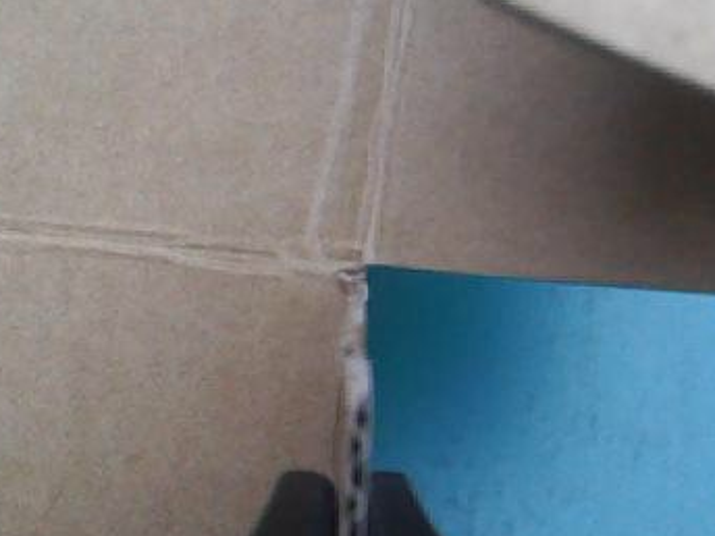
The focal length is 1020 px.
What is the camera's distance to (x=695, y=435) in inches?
12.14

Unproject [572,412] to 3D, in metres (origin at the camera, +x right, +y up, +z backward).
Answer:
(0.064, -0.043, -0.310)

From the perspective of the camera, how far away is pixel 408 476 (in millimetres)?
305

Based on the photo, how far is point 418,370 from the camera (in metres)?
0.312

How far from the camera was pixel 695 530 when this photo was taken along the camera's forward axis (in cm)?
30.2

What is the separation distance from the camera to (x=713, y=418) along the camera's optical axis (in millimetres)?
310

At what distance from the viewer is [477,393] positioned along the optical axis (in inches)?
12.23

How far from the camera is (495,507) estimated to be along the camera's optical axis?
0.993ft

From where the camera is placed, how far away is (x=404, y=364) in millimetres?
313

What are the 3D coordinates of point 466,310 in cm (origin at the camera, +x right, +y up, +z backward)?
(3.4, -1.3, -31.7)

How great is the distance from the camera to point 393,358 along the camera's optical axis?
313 mm
